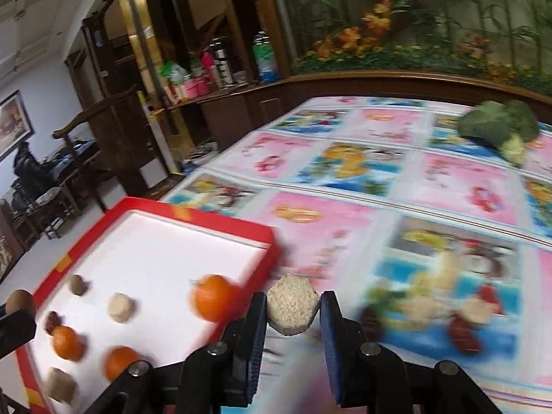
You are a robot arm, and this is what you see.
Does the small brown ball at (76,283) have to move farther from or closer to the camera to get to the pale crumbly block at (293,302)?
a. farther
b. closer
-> b.
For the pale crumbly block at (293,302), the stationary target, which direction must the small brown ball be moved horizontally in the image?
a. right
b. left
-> a.
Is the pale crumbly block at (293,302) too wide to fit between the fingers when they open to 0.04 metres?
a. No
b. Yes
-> a.
